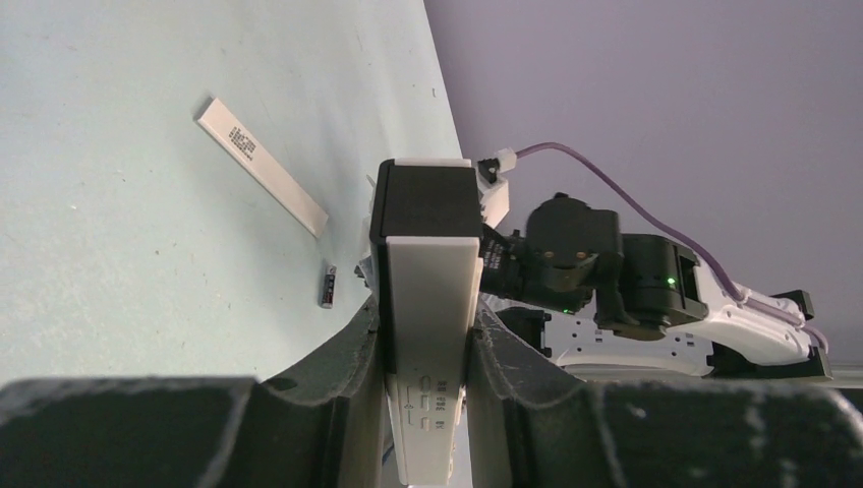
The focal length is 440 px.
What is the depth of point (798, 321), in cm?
43.7
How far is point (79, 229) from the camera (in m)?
0.252
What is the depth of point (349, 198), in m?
0.487
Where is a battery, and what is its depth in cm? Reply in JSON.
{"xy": [331, 269], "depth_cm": 44.3}
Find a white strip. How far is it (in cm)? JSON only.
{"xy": [217, 121], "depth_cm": 34.1}
